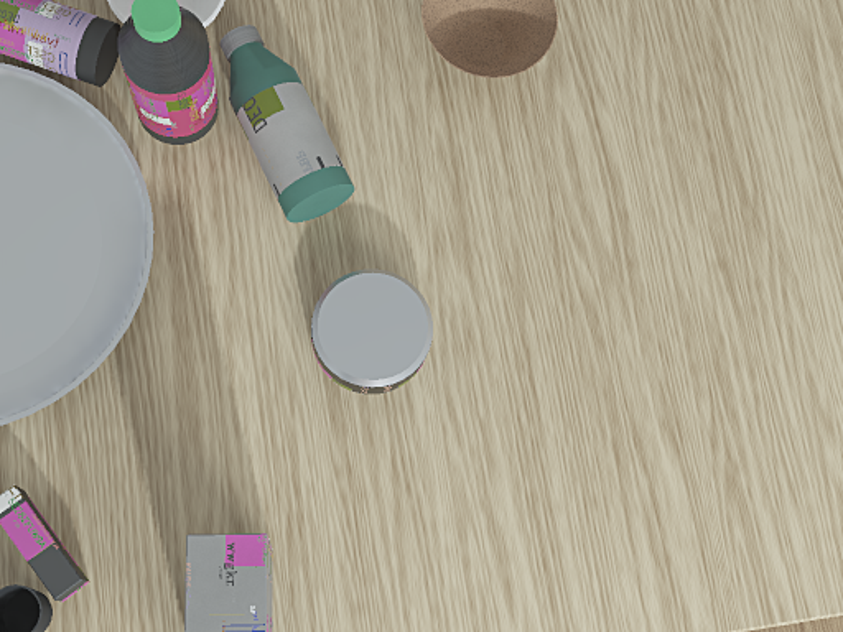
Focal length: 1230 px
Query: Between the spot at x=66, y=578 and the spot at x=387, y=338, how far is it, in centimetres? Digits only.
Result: 26.4
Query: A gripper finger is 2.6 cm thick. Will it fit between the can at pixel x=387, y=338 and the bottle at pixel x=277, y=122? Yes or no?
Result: Yes
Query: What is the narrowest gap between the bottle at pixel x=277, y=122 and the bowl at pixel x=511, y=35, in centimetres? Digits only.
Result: 9.7
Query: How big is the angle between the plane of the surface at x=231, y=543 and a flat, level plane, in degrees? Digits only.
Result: 1
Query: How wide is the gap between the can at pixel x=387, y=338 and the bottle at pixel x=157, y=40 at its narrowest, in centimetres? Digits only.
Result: 15.4
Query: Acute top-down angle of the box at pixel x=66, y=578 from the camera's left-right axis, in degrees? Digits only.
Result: 52
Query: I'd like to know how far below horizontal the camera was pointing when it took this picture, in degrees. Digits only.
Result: 74
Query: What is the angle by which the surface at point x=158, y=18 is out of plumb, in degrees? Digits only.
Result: 90
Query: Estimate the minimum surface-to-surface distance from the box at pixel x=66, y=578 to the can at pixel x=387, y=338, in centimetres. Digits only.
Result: 21.1
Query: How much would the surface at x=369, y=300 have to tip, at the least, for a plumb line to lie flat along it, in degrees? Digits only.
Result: 90
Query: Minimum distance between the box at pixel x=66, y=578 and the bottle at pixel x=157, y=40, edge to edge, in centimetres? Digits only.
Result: 26.9
